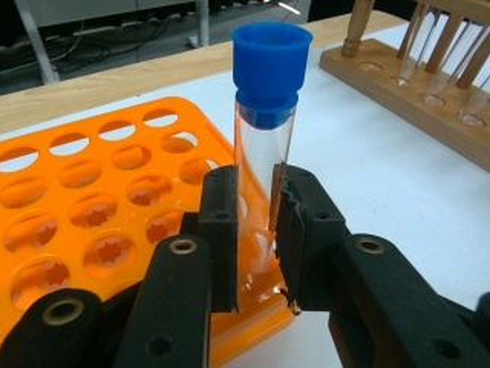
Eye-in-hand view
[request] In the photo, does the orange rack at (39,213) lie right or left of the blue-capped test tube at (276,80)?
[reply] Left
[request] Imagine the robot picked up the blue-capped test tube at (276,80) and placed it at the orange rack at (39,213). Would it have moved the object closer to the camera or farther from the camera?
[reply] Farther
[request] In relation to the blue cap at (273,59), is the orange rack at (39,213) right or left in the image?
[reply] Left
[request] Answer down or up: on screen, which way is the orange rack at (39,213) from the blue cap at (273,59)?
[reply] Down
[request] Against the blue cap at (273,59), is the orange rack at (39,213) nearer to or farther from the camera? Reply closer or farther.
[reply] Farther
[request] For moving the orange rack at (39,213) to the blue-capped test tube at (276,80), state the direction in the image: up or down.
[reply] Up
